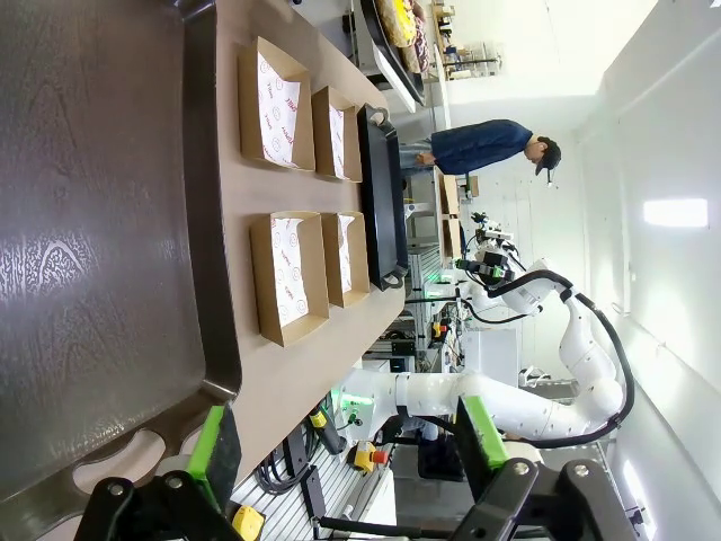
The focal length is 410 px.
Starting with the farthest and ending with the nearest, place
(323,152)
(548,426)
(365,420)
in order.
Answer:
1. (365,420)
2. (548,426)
3. (323,152)

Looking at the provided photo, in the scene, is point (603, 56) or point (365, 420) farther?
point (603, 56)

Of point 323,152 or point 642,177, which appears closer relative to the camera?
point 323,152

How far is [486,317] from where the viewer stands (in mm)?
2749

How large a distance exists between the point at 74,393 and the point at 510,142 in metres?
2.141

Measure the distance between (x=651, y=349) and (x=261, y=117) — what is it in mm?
3676

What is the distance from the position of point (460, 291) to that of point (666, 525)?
8.570ft

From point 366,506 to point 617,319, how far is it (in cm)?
366.5

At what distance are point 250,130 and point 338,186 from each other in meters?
0.285

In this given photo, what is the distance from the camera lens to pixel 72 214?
0.697 ft

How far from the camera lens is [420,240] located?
8.872ft

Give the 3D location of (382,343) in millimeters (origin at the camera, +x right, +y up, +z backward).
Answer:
(151, -448, -2684)

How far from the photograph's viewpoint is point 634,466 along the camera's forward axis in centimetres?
284.0

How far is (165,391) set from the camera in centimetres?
28.7

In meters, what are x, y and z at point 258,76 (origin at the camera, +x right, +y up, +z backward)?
(-0.119, 0.234, -0.429)

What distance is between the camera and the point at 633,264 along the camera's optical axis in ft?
10.521

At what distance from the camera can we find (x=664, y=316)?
2.671 m

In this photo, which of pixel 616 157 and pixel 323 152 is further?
pixel 616 157

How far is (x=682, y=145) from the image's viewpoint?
87.71 inches

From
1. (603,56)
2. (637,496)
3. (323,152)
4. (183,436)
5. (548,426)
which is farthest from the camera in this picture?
(603,56)

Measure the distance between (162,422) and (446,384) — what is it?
0.806 metres

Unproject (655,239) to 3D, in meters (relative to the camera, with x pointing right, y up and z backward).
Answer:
(2.489, 0.305, -2.795)

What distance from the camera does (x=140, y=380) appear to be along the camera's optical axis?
26.4 centimetres
